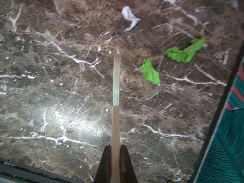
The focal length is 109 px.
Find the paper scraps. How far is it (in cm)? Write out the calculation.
Position in the image: (150, 73)
Opposite edges: (142, 61), (156, 84)
Apparent size = √((156 - 142)² + (84 - 61)²) = 27 px
Real size ≈ 7.1 cm
Distance = focal length · real size / apparent size = 109 · 7.1 / 27 = 28.7 cm
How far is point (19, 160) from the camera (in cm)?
33.2
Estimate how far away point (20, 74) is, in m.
0.31
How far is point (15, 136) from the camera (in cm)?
32.5
